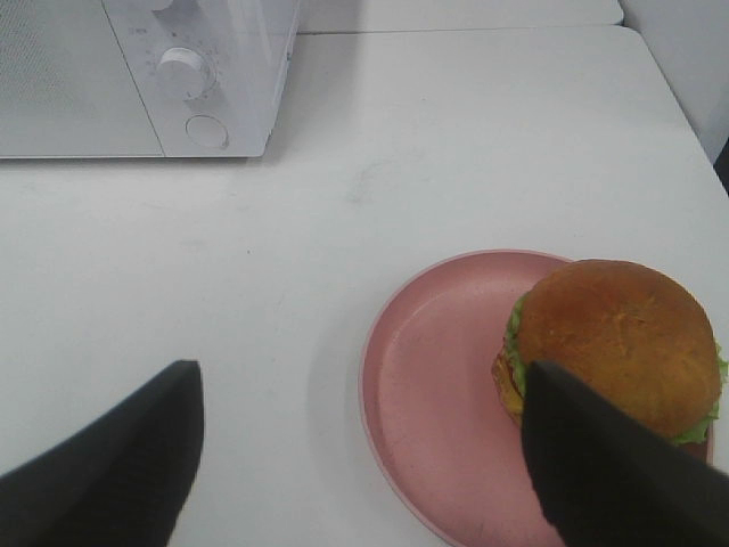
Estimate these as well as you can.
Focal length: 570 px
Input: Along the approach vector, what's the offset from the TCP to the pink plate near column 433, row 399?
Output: About 0.209 metres.
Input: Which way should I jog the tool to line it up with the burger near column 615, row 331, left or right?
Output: Right.
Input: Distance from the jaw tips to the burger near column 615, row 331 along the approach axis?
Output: About 0.145 metres.
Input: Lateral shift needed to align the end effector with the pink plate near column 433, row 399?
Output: 0.049 metres to the right.
